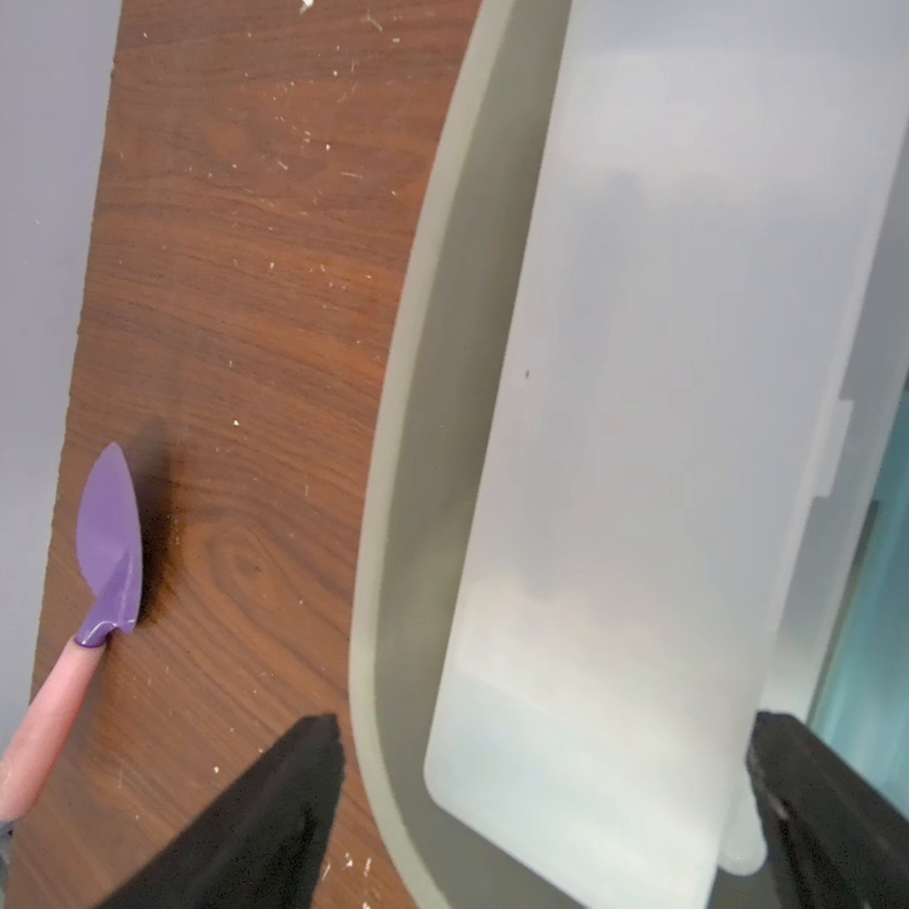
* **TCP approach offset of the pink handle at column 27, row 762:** 11.7 cm.
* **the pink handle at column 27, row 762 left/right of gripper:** Left.
